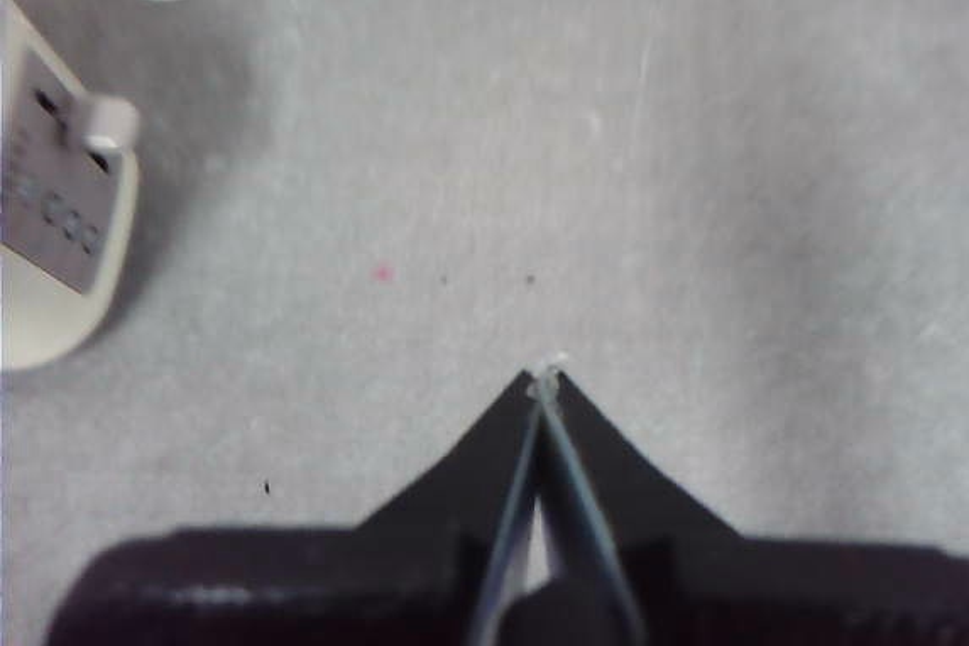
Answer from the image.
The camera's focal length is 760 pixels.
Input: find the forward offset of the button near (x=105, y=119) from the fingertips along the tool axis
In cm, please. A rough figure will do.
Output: The button near (x=105, y=119) lies ahead of the gripper tips, along the gripper axis, by 22 cm.
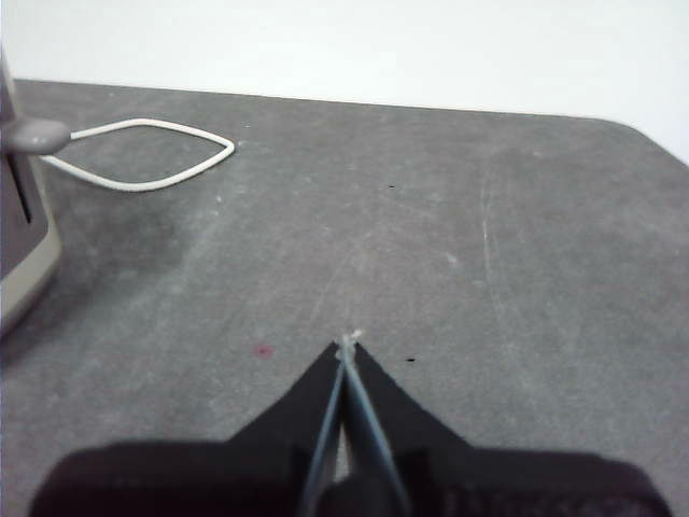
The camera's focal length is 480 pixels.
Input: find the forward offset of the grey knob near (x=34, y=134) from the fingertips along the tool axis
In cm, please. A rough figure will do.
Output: The grey knob near (x=34, y=134) lies ahead of the gripper tips, along the gripper axis, by 16 cm.
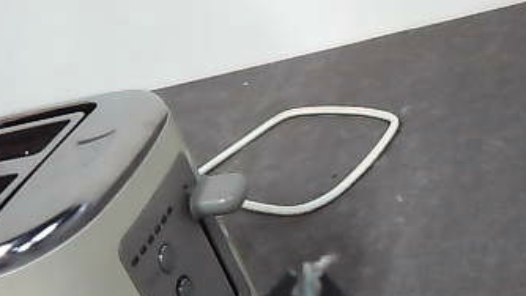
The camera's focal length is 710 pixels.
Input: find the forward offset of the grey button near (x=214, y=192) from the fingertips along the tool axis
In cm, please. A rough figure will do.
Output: The grey button near (x=214, y=192) lies ahead of the gripper tips, along the gripper axis, by 22 cm.
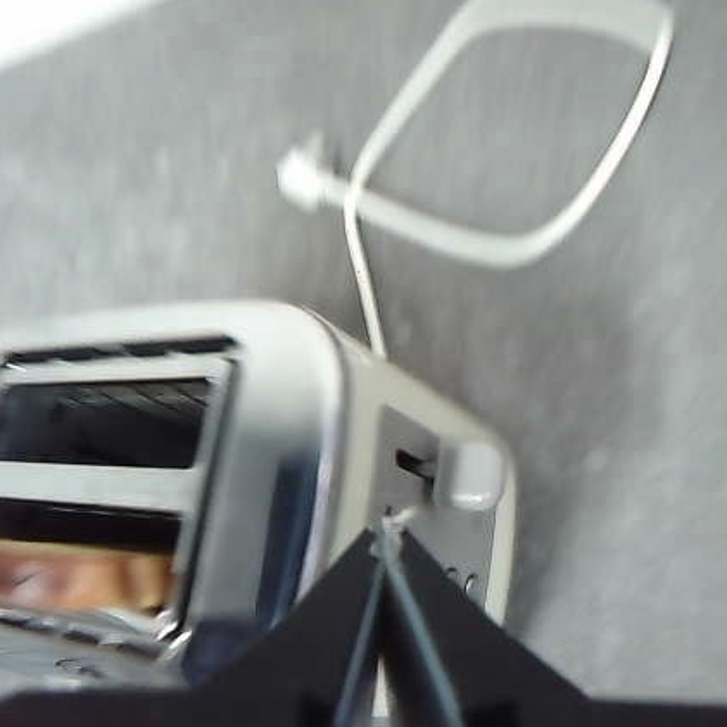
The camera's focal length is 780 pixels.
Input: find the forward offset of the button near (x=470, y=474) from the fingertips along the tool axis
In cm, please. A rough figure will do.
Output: The button near (x=470, y=474) lies ahead of the gripper tips, along the gripper axis, by 13 cm.
